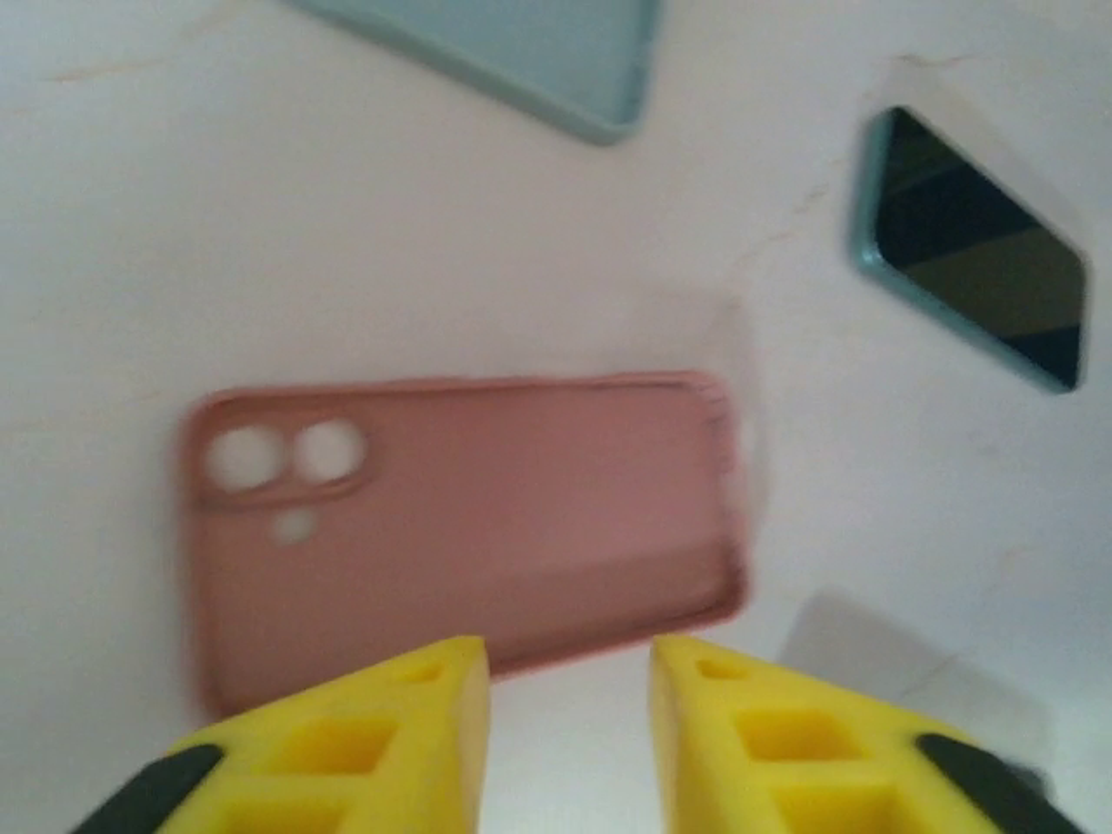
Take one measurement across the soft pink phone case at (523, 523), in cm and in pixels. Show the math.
Actual size: about 15.0 cm
Edge pixels: (186, 556), (732, 504)
Size in pixels = sqrt((732 - 186)^2 + (556 - 504)^2) = 548 px
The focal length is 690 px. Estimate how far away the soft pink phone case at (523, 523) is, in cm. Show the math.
Distance from the camera = focal length * actual size / size in pixels = 690 * 15.0 / 548 = 18.9 cm
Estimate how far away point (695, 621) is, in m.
0.200
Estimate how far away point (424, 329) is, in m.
0.177
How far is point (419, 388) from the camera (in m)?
0.171
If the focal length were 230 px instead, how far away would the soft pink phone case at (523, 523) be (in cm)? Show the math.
Distance from the camera = focal length * actual size / size in pixels = 230 * 15.0 / 548 = 6.3 cm
